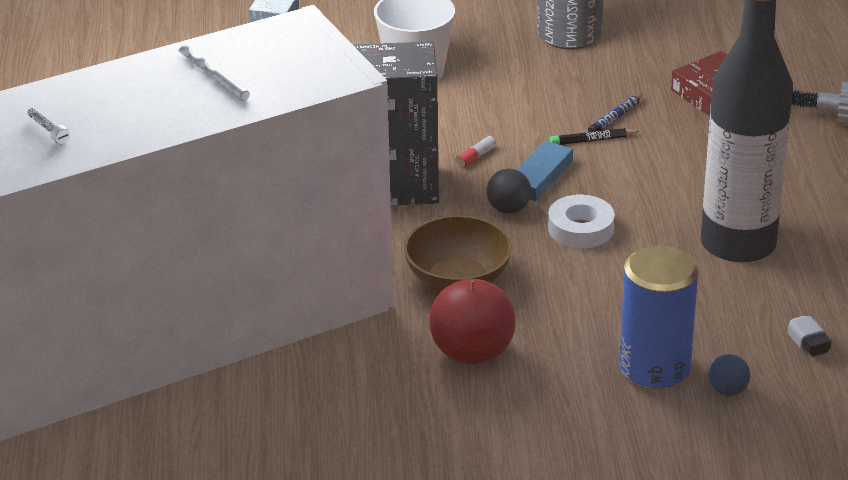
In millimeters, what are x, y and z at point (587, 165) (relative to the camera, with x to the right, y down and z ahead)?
(173, -79, 2267)

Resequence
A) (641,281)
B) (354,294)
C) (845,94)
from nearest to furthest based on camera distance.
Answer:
(641,281) → (354,294) → (845,94)

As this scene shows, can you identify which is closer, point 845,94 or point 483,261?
point 483,261

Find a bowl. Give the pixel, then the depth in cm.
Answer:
(457,250), 213.6 cm

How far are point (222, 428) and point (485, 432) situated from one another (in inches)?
9.35

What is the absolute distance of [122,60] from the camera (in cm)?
196.0

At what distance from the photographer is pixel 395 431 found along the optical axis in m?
1.933

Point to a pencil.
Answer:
(591,136)

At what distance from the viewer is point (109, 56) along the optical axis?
2457mm

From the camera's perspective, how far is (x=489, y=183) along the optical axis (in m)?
2.184

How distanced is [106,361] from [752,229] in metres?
0.642

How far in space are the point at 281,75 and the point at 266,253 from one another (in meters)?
0.163

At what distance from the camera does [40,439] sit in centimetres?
193.0

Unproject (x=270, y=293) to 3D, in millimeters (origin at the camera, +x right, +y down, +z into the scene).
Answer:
(-142, 50, 1990)

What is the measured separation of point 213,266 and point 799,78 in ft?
2.594

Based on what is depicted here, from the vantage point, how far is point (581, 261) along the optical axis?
83.96 inches

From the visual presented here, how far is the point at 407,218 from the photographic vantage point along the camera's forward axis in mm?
2195

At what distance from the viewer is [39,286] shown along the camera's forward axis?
1.858 m
